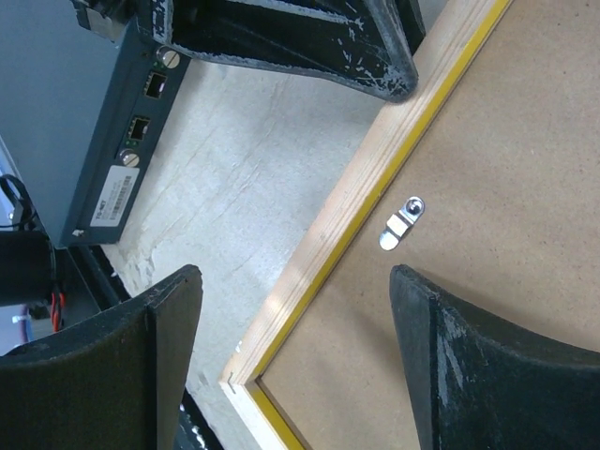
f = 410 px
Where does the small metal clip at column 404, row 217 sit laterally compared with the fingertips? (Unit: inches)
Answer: Right by 1.6 inches
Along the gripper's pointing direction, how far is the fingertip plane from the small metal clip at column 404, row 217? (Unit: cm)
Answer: Roughly 1.8 centimetres
